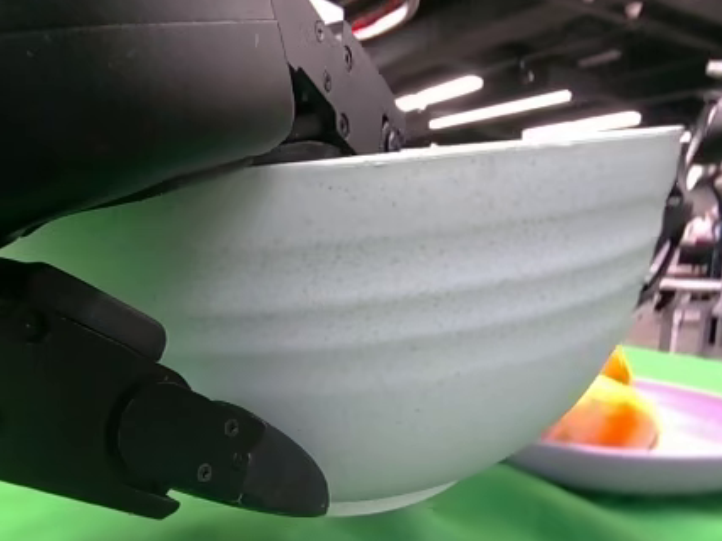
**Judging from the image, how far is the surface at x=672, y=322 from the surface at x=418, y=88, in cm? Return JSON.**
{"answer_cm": 442.3}

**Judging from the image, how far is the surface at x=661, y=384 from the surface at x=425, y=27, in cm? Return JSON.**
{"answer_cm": 653.6}

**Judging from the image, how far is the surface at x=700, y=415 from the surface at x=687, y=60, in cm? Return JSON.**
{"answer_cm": 745.1}

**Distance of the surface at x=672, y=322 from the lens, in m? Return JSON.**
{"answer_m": 3.382}

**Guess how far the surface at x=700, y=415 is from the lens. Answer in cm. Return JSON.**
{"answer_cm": 40.9}

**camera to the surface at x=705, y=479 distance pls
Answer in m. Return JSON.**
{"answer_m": 0.292}

